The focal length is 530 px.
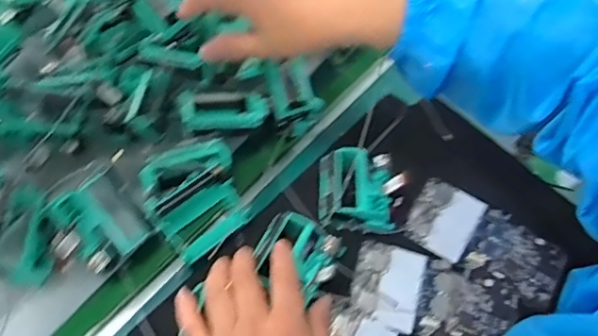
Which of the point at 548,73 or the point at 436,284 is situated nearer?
the point at 548,73

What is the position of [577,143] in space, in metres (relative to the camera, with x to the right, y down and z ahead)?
(0.194, -0.017, 0.371)

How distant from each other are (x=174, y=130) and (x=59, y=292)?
168mm

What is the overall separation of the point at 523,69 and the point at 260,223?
9.49 inches

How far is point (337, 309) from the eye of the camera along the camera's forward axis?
42.8cm

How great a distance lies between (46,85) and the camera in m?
0.487

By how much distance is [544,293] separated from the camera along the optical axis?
440 millimetres

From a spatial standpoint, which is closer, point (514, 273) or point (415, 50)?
point (415, 50)

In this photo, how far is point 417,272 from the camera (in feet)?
1.461

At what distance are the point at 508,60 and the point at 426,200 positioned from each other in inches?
6.01

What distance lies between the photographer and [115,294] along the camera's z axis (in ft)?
1.407

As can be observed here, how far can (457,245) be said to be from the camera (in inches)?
18.02

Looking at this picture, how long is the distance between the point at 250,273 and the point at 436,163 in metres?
0.212

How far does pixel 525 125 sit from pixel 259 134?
0.726 ft

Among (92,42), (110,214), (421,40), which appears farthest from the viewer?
(92,42)

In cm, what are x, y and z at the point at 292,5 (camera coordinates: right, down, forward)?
(-0.4, -11.3, 37.2)

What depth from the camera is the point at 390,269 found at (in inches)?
17.55

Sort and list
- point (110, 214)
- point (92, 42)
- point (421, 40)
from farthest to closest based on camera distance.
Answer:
1. point (92, 42)
2. point (110, 214)
3. point (421, 40)

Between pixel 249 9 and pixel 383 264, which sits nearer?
pixel 249 9

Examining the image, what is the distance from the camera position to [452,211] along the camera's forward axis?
47.6 cm

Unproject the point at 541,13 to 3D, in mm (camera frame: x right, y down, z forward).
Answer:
(172, -109, 379)

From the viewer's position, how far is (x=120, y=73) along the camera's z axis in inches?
20.13

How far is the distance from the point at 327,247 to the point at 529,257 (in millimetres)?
178
